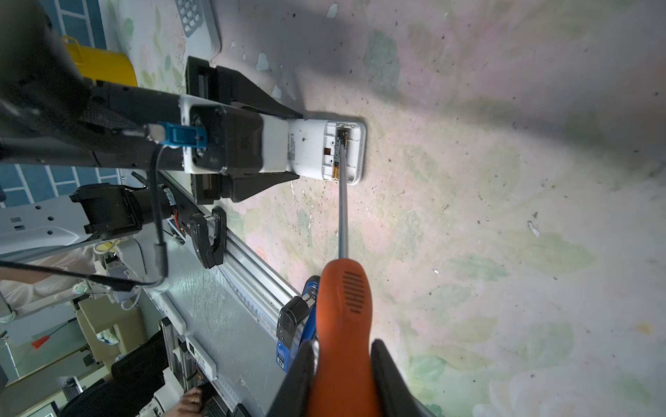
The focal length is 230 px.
- So how far away from us is the point at x=575, y=217 in this picture?
- 15.2 centimeters
- Can you tell how far the point at x=112, y=20 is from the camera?
- 44.2 centimeters
- How much farther into the scene does the point at x=106, y=263 lie than the point at x=585, y=360?
- 86.8 centimeters
- Check which of the point at x=372, y=250 and the point at x=415, y=218 is farther from the camera.
- the point at x=372, y=250
